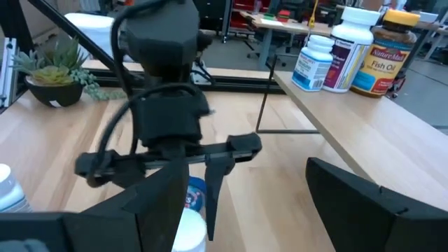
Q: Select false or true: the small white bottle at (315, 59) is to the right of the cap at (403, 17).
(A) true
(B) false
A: B
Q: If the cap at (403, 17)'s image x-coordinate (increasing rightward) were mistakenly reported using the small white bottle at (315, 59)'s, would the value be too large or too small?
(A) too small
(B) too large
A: A
